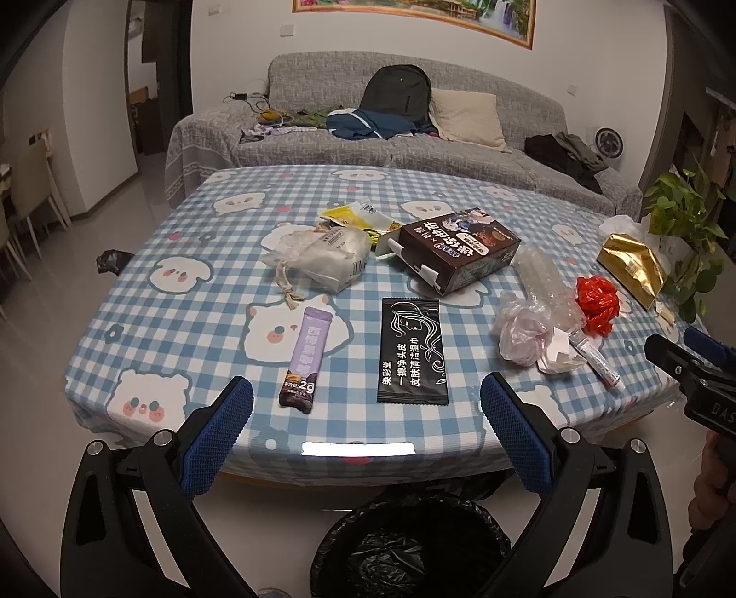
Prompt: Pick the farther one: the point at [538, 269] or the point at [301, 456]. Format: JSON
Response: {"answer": "point at [538, 269]"}

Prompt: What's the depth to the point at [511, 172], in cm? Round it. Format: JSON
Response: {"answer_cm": 100}

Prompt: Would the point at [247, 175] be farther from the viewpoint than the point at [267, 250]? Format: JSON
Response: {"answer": true}

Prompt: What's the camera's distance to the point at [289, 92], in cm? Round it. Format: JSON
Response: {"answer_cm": 120}

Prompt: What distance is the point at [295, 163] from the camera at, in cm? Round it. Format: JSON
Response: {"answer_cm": 95}

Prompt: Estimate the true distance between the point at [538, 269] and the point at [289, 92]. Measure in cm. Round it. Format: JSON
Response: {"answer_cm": 156}

